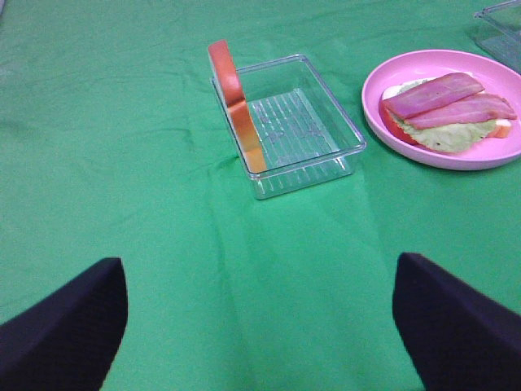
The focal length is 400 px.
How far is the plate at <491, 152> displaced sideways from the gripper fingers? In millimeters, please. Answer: right by 272 mm
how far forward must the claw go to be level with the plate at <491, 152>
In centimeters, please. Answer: 34.0 cm
